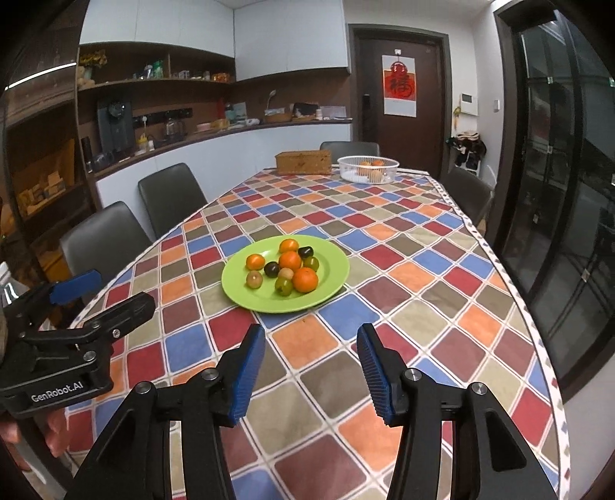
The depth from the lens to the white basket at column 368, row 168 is 807 millimeters.
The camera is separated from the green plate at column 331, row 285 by 364 millimeters.
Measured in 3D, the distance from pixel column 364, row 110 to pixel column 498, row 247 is 1831 millimeters.
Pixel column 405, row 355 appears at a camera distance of 269 millimeters.
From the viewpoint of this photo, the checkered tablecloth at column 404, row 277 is 395 millimeters away.
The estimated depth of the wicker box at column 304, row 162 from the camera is 1006 millimeters.
